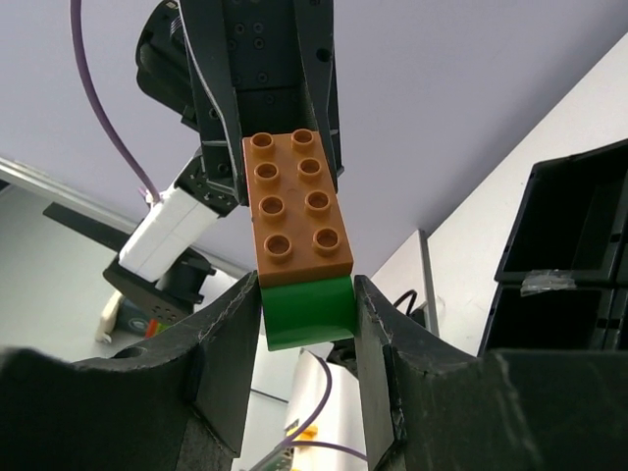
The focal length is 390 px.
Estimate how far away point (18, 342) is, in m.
2.238
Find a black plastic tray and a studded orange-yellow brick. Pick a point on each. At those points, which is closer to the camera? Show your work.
Black plastic tray: at (567, 319), depth: about 36.4 cm
Studded orange-yellow brick: at (301, 242), depth: about 13.0 cm
Compare the depths: 13.0 < 36.4
Closer to the camera: studded orange-yellow brick
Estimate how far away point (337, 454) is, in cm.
68.5
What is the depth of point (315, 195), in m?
0.139
